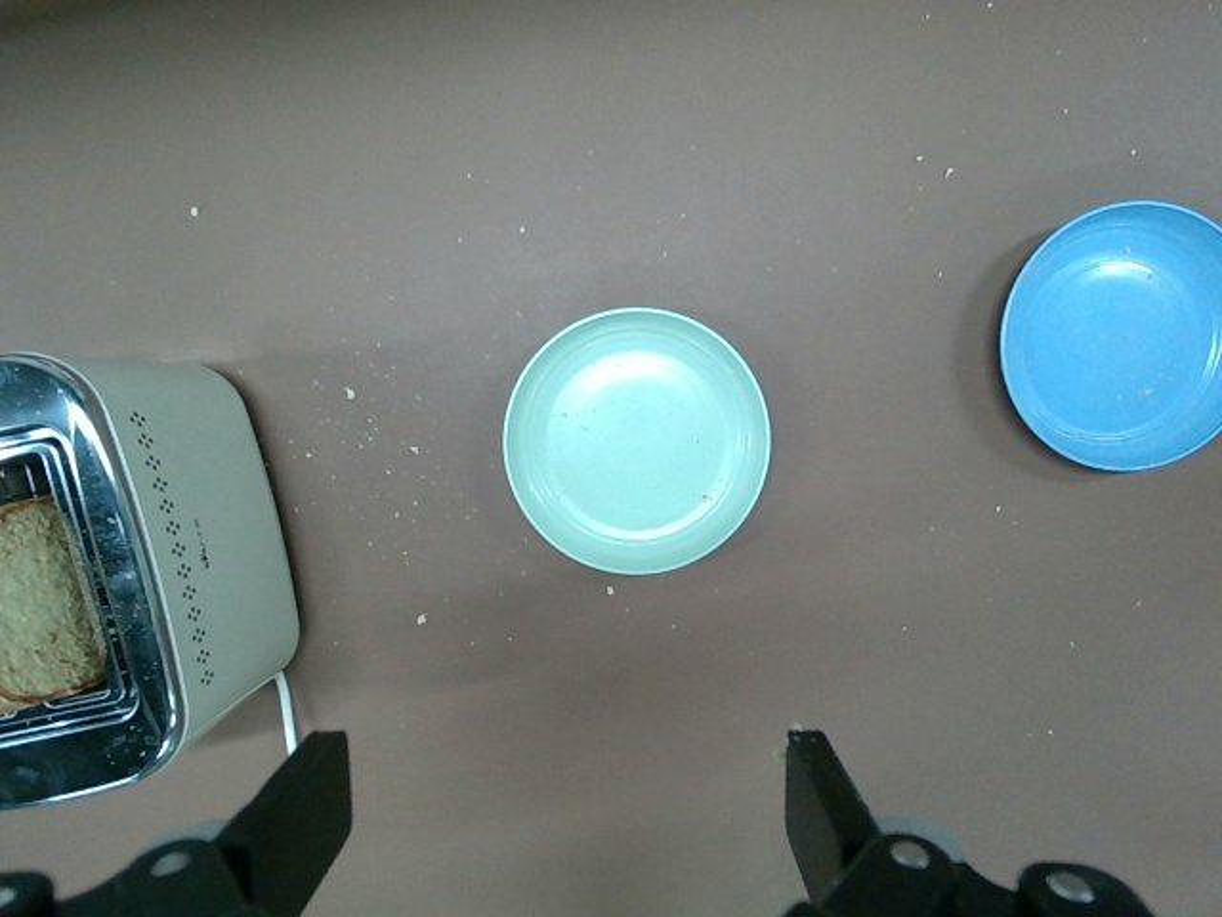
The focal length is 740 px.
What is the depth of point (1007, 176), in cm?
55.7
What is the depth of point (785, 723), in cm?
59.9
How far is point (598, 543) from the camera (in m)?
0.572
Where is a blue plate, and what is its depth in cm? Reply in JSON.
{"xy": [1114, 310], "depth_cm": 55.8}
